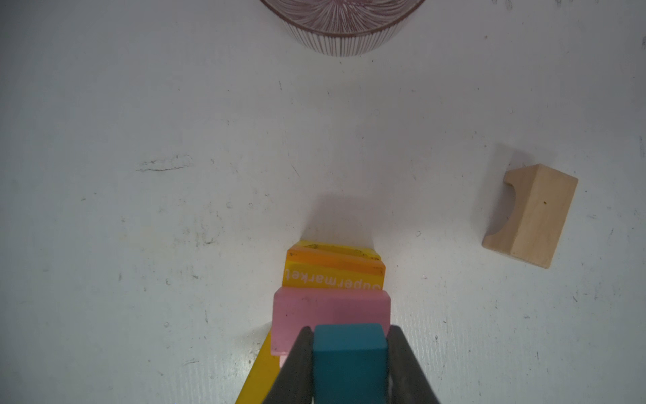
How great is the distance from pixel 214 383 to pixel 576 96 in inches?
13.67

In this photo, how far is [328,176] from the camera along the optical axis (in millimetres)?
169

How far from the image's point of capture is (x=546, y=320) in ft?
0.579

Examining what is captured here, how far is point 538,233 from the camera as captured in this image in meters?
0.145

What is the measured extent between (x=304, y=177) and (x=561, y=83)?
0.209 meters

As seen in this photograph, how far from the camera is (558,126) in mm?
175

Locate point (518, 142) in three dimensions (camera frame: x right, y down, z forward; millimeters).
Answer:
(131, -52, 174)

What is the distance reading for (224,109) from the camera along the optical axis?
0.544 ft

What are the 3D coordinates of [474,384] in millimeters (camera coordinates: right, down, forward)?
(98, 125, 175)

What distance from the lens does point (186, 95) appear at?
6.48 inches

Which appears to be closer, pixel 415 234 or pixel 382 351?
pixel 382 351

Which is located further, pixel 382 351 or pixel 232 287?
pixel 232 287

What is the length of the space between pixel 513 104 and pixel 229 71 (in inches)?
8.48

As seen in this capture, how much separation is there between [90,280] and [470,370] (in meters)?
0.291

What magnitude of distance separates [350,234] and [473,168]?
10.5 cm

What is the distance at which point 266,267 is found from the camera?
0.552 ft

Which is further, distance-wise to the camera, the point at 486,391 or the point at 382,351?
the point at 486,391

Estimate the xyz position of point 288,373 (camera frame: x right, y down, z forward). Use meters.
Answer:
(-0.018, 0.046, 0.068)

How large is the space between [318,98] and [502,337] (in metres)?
0.222

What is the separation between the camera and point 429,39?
171mm

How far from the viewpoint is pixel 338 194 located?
170mm
